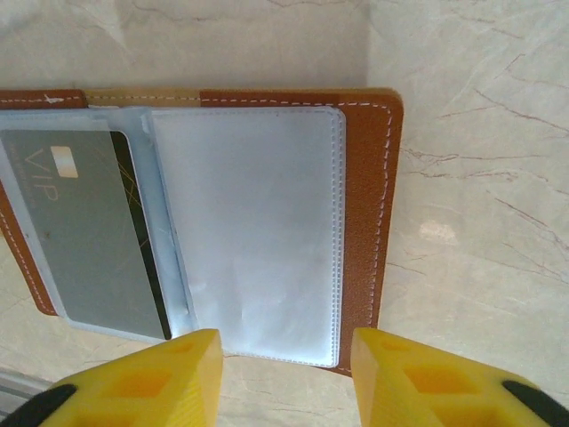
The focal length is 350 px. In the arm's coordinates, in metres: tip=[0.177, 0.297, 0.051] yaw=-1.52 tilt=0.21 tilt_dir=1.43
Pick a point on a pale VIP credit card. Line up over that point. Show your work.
Pale VIP credit card: pixel (76, 178)
Spot straight below the gripper: (302, 287)
Gap right in the image ≈ -0.080 m
Gap up in the image ≈ 0.034 m
Image right, in the arm's axes = (cos(yaw), sin(yaw)) = (cos(-1.52), sin(-1.52)) = (0.051, -0.999)
Image up, in the arm's axes = (-sin(yaw), cos(yaw)) = (0.999, 0.051)
Move = gap right · image right + gap up · image up = -0.080 · (0.051, -0.999) + 0.034 · (0.999, 0.051) = (0.030, 0.082) m
New position = tip + move = (0.177, 0.297) + (0.030, 0.082) = (0.207, 0.379) m
Distance to move = √(0.030² + 0.082²) = 0.087 m
Lined up to begin with (within 0.02 m)? 0.087 ≥ 0.02, so no
